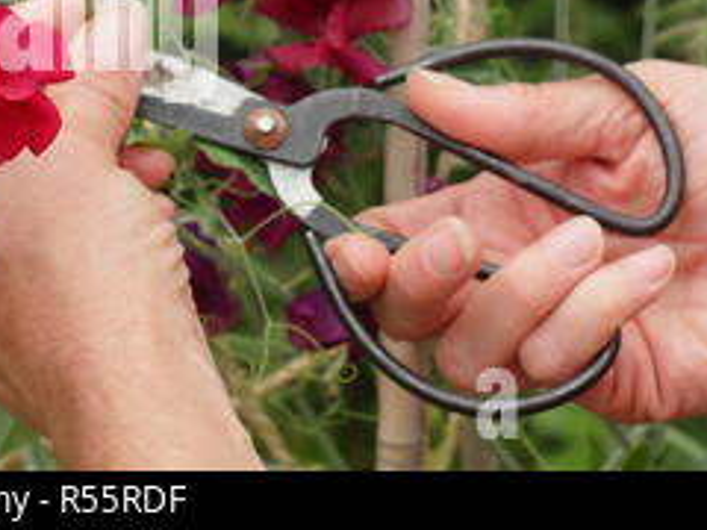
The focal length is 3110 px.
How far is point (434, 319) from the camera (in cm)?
98.3
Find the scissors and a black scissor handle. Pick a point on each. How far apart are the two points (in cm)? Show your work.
Scissors: at (322, 222), depth ≈ 98.4 cm
Black scissor handle: at (493, 163), depth ≈ 99.6 cm
Offset in the image plane ≈ 5.9 cm
Depth offset = 99.6 − 98.4 = 1.2 cm
Straight-line distance = √(offset in the image plane² + depth offset²) = √(5.9² + 1.2²) = 6.0 cm
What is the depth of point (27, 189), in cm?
91.5
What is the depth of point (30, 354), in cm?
90.6
